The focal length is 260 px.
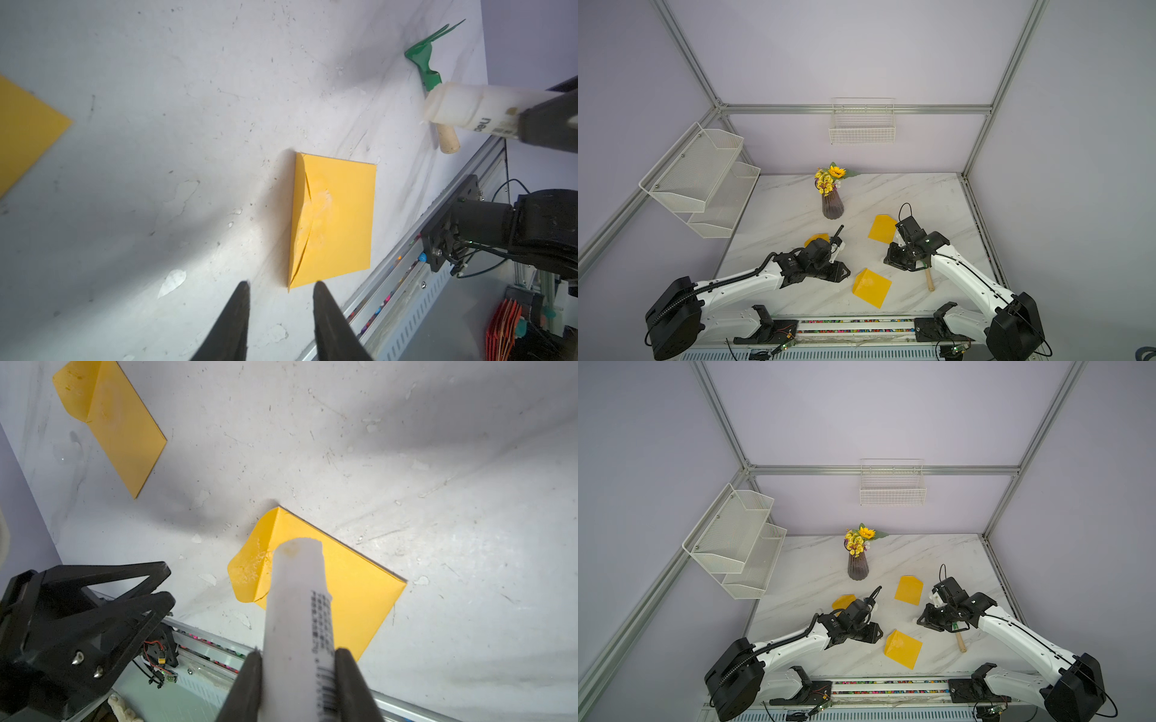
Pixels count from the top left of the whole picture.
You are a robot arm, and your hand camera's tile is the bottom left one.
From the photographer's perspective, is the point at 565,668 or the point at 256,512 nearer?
the point at 565,668

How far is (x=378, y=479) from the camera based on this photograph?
0.549 ft

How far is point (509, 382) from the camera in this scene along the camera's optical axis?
0.117 meters

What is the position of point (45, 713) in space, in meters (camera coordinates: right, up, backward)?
(-0.146, -0.095, -0.171)

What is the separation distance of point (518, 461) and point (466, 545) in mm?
50

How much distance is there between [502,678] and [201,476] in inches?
10.93

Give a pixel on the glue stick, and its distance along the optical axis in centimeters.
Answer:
(299, 603), 9.4 centimeters

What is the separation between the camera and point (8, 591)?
7.88 inches

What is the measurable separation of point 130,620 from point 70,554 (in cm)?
44.6

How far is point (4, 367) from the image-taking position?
15.57 inches

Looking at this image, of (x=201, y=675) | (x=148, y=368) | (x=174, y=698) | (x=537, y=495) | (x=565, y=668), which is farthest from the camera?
(x=174, y=698)

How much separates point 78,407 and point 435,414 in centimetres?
37.5

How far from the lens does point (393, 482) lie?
0.533ft

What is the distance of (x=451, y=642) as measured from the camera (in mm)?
186

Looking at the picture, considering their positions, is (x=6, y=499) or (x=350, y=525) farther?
(x=6, y=499)

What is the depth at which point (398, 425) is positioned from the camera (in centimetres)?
14.9

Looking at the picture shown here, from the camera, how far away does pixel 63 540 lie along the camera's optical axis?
526mm

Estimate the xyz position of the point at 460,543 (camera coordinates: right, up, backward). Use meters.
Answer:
(0.105, -0.001, -0.157)
